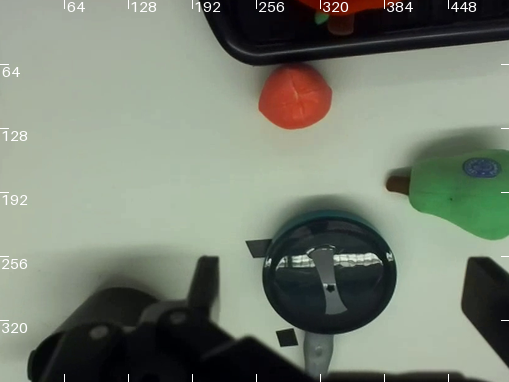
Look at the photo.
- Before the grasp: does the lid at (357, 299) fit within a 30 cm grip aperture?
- Yes
